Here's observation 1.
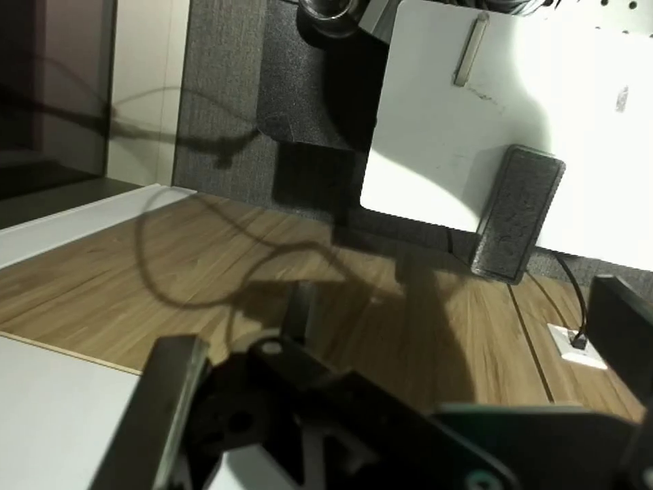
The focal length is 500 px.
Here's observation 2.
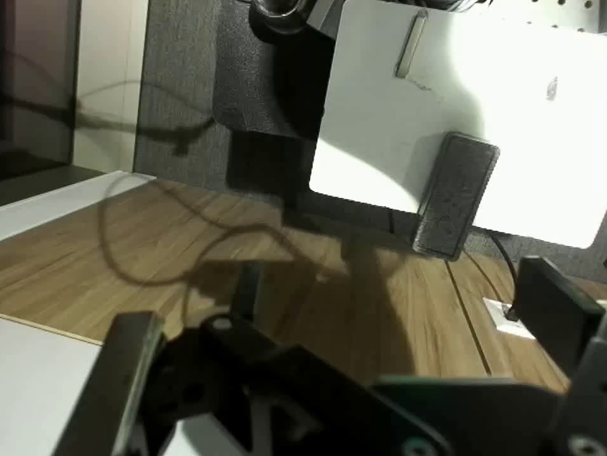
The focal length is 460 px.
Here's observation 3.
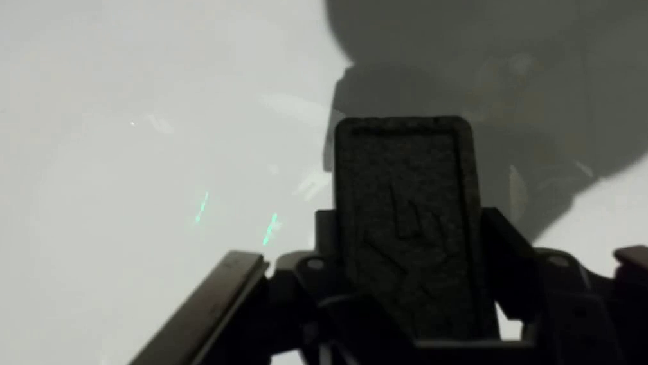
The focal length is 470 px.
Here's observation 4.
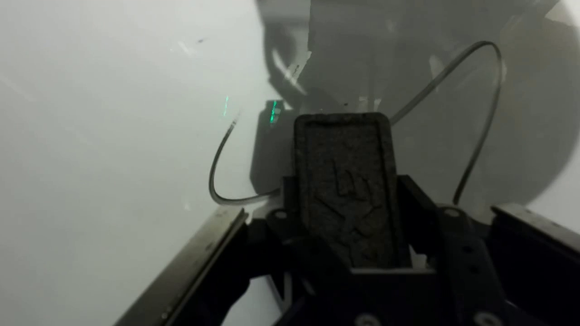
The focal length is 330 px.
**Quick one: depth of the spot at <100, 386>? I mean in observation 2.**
Around 9.1 centimeters.

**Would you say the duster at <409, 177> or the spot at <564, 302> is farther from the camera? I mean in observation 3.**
It's the duster at <409, 177>.

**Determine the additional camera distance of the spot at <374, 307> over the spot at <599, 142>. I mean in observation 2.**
Roughly 51.0 centimeters.

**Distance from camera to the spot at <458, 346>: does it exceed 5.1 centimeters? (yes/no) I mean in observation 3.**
Yes

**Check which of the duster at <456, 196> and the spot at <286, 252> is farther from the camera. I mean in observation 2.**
The spot at <286, 252> is further.

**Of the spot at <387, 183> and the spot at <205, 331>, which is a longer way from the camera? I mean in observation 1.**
That's the spot at <205, 331>.

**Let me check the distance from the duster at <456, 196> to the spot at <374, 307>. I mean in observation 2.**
Roughly 52.2 centimeters in a straight line.

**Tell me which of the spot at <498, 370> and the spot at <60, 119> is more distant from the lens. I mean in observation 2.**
Looks like the spot at <60, 119>.

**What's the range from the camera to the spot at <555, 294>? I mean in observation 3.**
Roughly 10.4 centimeters from the viewpoint.

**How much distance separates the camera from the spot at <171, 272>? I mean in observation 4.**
9.2 centimeters, roughly.

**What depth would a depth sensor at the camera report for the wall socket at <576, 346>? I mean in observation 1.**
Estimated at 95.7 centimeters.

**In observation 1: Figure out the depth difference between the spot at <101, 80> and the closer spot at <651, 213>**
About 115.5 centimeters.

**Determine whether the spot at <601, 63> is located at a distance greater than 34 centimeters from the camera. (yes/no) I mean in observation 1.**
Yes

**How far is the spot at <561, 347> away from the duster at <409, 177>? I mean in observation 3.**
Roughly 8.3 centimeters in a straight line.

